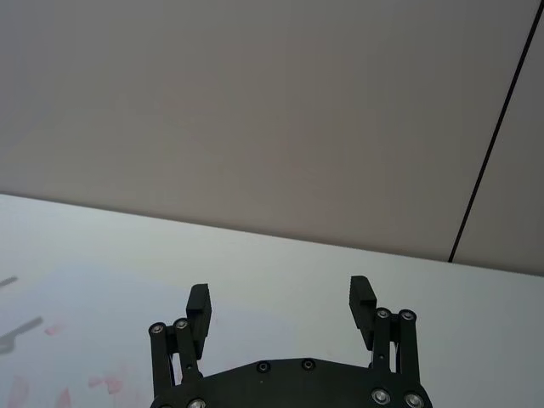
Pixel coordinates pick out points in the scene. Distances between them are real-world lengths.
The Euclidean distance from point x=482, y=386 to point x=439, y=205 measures 0.190 m.
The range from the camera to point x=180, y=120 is 0.428 m.
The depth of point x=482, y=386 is 0.290 m.
